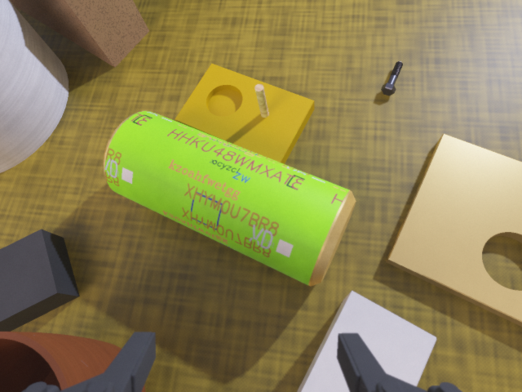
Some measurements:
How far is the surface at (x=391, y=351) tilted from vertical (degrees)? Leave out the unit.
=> 90
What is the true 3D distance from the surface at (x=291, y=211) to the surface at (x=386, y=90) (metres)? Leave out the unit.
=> 0.123
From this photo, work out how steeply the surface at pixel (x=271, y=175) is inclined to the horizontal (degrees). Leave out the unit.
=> 24
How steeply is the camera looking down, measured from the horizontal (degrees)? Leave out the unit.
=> 68
